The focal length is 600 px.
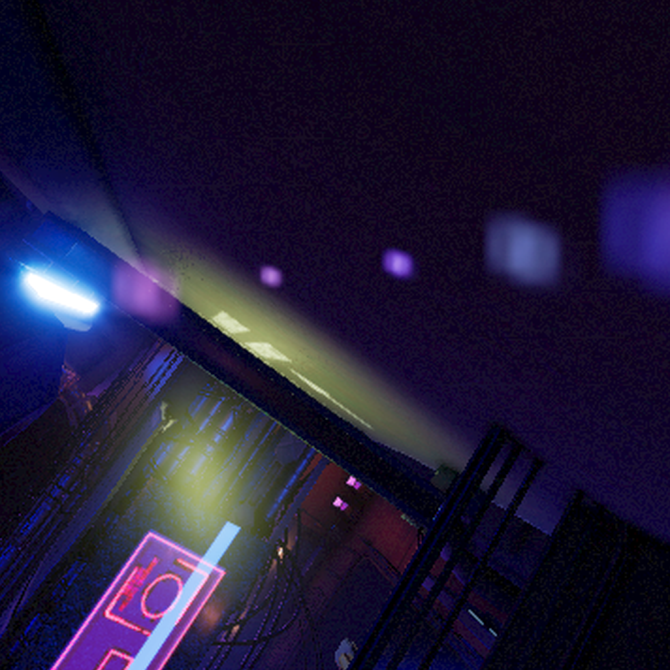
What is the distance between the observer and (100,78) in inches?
97.5

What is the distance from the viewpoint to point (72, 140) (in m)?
3.64

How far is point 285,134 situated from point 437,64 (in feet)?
2.67

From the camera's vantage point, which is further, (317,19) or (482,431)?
(482,431)

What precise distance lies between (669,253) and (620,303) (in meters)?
0.33

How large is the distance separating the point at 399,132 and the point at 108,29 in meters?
1.20

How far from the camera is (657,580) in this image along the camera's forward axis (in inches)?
151

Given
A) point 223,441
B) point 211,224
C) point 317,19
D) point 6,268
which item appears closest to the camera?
point 317,19

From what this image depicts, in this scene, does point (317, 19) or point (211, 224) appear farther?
point (211, 224)

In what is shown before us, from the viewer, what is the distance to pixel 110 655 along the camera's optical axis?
1586 cm

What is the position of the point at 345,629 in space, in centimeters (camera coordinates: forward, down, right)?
(3445, 1564, 52)

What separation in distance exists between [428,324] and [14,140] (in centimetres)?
263

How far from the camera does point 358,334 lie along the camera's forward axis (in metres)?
3.96

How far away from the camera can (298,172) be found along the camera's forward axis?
2.07m

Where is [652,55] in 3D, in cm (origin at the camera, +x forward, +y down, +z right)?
(84, -41, 46)

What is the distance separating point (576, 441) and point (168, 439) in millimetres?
14732

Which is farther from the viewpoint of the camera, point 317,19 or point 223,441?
point 223,441

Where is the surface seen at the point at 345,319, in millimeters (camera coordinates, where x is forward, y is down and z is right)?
(3799, -119, 62)

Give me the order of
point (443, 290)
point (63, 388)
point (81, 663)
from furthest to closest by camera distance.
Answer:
point (63, 388) → point (81, 663) → point (443, 290)

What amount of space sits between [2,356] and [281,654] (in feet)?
135

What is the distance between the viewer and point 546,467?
13.3ft

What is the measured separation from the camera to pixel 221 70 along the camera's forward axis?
67.6 inches

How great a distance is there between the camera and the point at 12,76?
104 inches
